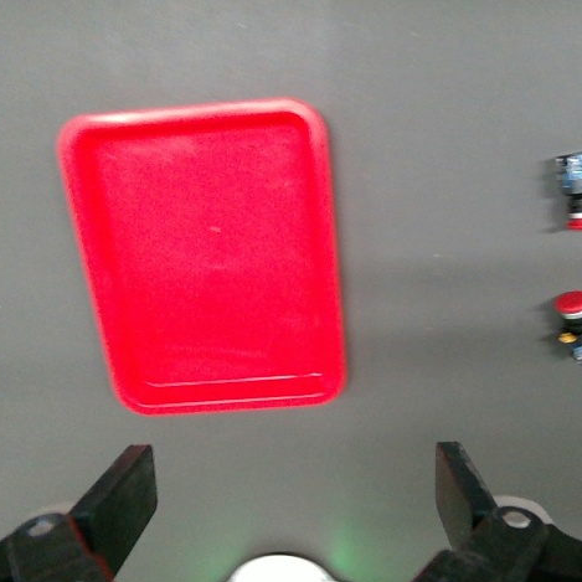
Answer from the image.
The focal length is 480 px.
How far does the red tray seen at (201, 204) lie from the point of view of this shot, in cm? 51.6 centimetres
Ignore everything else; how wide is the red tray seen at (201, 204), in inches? 10.6 inches
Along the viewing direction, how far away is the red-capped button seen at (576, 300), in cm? 52.6 centimetres
